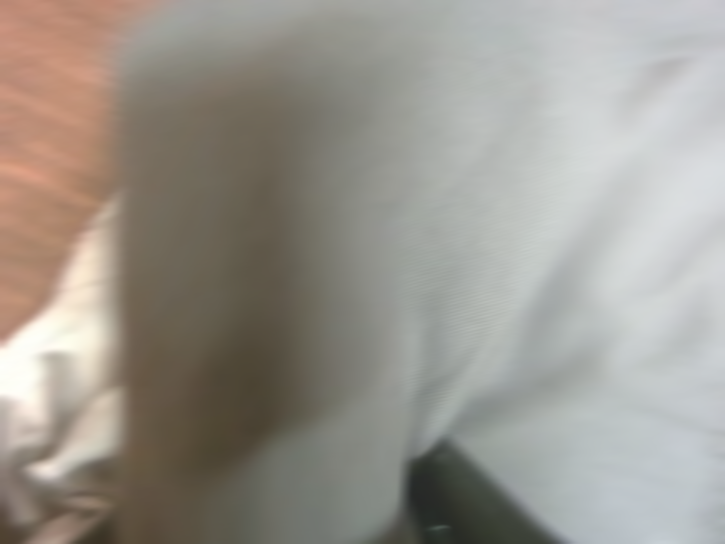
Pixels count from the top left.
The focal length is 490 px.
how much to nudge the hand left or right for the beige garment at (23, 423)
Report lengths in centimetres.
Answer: 9.3 centimeters to the left or so.
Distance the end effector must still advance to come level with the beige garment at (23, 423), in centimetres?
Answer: Estimated 4.4 centimeters.
